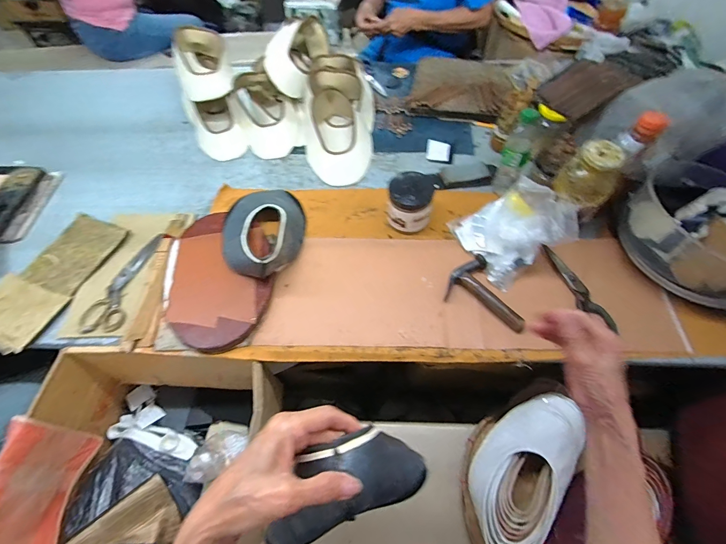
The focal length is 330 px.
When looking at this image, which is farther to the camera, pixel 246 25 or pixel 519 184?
pixel 246 25

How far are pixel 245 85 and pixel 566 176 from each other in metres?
0.77

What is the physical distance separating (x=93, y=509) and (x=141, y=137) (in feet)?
2.85

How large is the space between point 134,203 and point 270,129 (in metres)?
0.37

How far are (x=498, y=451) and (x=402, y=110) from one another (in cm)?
85.3

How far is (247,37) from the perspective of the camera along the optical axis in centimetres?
180.7

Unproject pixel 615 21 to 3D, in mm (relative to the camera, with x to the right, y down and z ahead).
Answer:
(667, -660, 882)

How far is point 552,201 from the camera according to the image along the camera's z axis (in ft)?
2.00

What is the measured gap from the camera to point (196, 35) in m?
0.91

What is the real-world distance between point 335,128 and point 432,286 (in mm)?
490

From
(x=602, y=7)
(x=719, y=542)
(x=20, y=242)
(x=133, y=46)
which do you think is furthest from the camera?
(x=133, y=46)

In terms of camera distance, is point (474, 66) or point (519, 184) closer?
point (519, 184)

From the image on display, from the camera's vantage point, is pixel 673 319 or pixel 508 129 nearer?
pixel 673 319

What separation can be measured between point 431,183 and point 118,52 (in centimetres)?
173.5

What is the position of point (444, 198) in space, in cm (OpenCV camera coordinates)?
(18.4, -16.5, 75.4)

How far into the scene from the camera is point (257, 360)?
57.9cm

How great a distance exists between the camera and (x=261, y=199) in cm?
73.1

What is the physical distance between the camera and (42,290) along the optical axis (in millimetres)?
666

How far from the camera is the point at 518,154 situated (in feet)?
2.16

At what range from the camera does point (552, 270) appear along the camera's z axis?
64.1cm

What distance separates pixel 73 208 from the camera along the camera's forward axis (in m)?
0.80

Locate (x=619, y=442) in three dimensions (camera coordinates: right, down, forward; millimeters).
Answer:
(255, 169, 332)

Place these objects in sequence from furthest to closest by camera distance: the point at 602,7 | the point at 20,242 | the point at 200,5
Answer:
1. the point at 200,5
2. the point at 602,7
3. the point at 20,242
